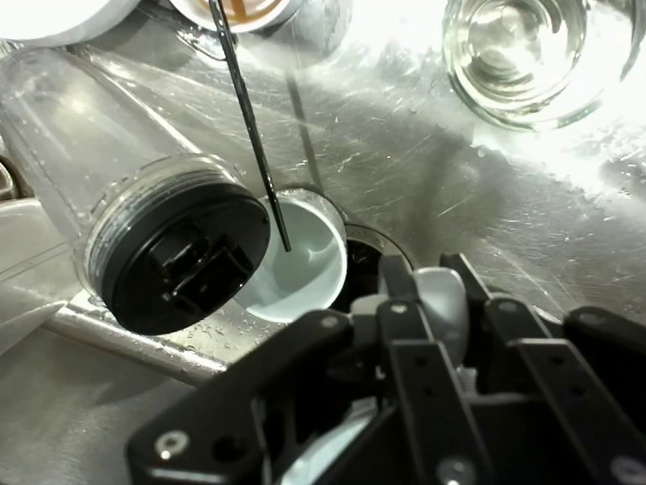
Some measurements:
For this image, determine the depth of the point at 587,57. In meters, please.
0.293 meters
For this image, determine the depth of the point at 505,107. In meters, please.
0.305 meters
For this image, determine the depth of the point at 15,106. In meters, please.
0.303 meters
For this image, determine the depth of the point at 299,75. In meters, please.
0.359 meters
